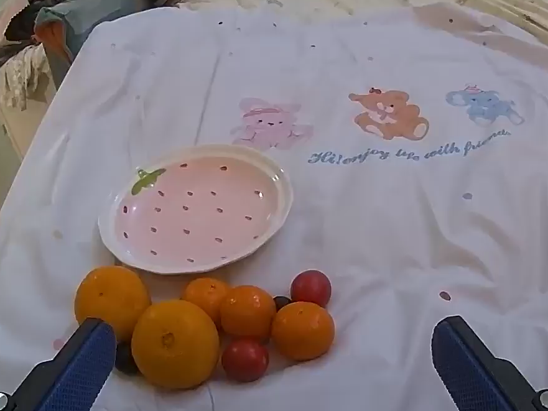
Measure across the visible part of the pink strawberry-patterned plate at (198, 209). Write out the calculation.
Real size ≈ 19.4 cm
Edges: (105, 245), (285, 176)
Size in the image = √((285 - 105)² + (245 - 176)²) = 193 px
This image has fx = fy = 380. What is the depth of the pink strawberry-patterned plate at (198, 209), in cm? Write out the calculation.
Depth = focal length · real size / size in the image = 380 · 19.4 / 193 = 38.2 cm
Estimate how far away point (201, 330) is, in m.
0.240
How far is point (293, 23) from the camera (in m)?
0.850
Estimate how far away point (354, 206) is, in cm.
37.4
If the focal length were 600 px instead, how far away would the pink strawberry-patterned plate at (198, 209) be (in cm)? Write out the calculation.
Depth = focal length · real size / size in the image = 600 · 19.4 / 193 = 60.3 cm
